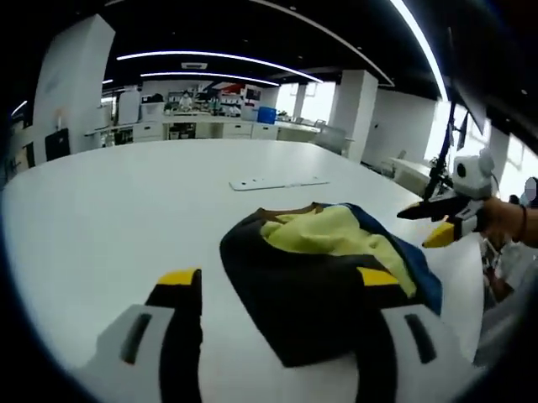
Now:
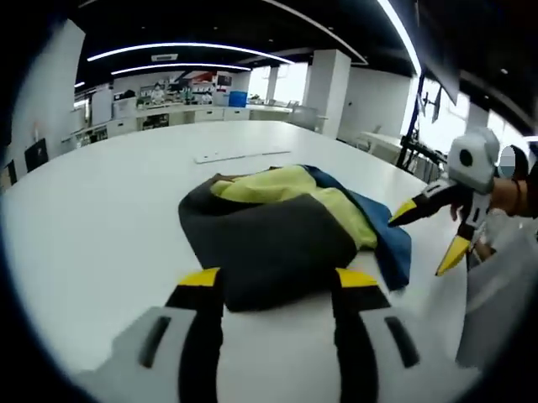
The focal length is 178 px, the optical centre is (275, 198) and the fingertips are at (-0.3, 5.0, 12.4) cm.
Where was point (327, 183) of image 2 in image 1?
[373, 228]
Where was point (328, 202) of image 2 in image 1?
[378, 254]
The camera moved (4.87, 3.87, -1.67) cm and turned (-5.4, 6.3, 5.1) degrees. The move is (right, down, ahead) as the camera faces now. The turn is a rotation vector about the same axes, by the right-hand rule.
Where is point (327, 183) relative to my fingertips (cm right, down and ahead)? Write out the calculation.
Same point in image 1: (373, 228)
Lens distortion: too large to triangulate
Depth ≈ 32.5 cm
Right of the camera ≈ 9.8 cm
Down from the camera ≈ -2.8 cm
From the fingertips = (right, down, depth) − fingertips = (9.8, -2.8, 32.5) − (-0.3, 5.0, 12.4) = (10.1, -7.8, 20.1) cm
Would closing now pinch that exact spot? no
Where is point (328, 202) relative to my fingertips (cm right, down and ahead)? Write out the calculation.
Same point in image 1: (378, 254)
Lens distortion: too large to triangulate
Depth ≈ 18.0 cm
Right of the camera ≈ 5.5 cm
Down from the camera ≈ 0.5 cm
From the fingertips = (right, down, depth) − fingertips = (5.5, 0.5, 18.0) − (-0.3, 5.0, 12.4) = (5.8, -4.5, 5.6) cm
Would closing now pinch that exact spot? no
